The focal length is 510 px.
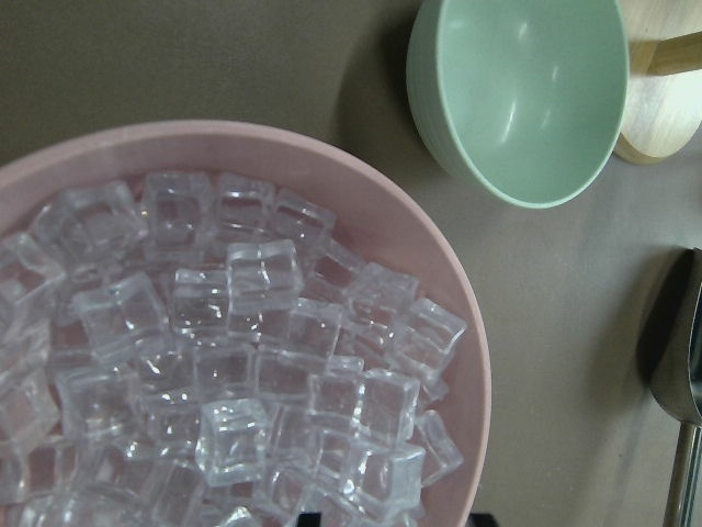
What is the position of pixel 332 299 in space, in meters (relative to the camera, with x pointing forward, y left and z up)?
(0.203, 0.008, -0.015)

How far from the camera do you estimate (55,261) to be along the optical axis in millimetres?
156

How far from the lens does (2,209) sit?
0.126m

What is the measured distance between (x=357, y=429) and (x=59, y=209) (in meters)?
0.128

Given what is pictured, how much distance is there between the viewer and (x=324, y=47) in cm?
24.5

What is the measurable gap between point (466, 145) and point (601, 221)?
0.479ft

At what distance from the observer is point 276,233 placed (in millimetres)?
190

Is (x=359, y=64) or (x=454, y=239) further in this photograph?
(x=454, y=239)

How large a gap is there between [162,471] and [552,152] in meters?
0.250

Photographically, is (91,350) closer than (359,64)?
Yes

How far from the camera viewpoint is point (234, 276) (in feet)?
0.603

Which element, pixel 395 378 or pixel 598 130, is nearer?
pixel 395 378

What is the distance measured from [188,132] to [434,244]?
0.087 metres

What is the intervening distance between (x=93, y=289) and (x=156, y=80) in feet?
0.312

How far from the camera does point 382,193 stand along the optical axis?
160 millimetres

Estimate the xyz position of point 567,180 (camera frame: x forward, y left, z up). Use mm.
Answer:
(272, -115, 44)

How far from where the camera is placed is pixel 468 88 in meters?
0.288

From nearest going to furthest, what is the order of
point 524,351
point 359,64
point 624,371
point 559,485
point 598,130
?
point 359,64 < point 598,130 < point 524,351 < point 559,485 < point 624,371

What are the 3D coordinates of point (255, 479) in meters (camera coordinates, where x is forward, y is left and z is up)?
(0.191, 0.037, -0.082)

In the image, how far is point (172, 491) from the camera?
0.599 ft

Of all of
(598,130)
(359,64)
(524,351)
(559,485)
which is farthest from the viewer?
(559,485)

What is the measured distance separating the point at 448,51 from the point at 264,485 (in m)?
0.233

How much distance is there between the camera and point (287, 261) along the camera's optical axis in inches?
7.47
